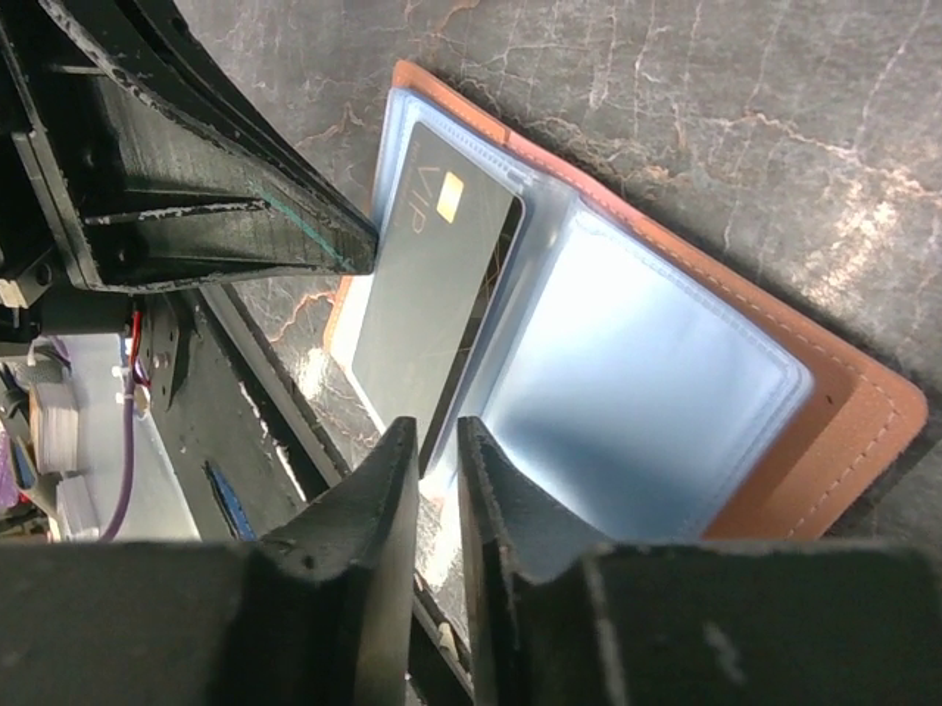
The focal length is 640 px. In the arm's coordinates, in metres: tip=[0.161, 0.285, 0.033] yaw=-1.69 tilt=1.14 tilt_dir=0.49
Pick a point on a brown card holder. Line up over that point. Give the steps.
Brown card holder: at (860, 419)
Spot straight below the gripper: (513, 418)
Gap right in the image ≈ 0.080 m
Gap up in the image ≈ 0.009 m
Image right, in the arm's axes = (cos(yaw), sin(yaw)) = (cos(-1.69), sin(-1.69)) = (-0.119, -0.993)
Image up, in the arm's axes = (-sin(yaw), cos(yaw)) = (0.993, -0.119)
Move = gap right × image right + gap up × image up = 0.080 × (-0.119, -0.993) + 0.009 × (0.993, -0.119) = (-0.001, -0.081) m
Target = tip + move = (0.161, 0.285) + (-0.001, -0.081) = (0.160, 0.204) m
Length of the move = √((-0.001)² + (-0.081)²) = 0.081 m
Lined up to begin with (within 0.02 m)? 0.081 ≥ 0.02, so no
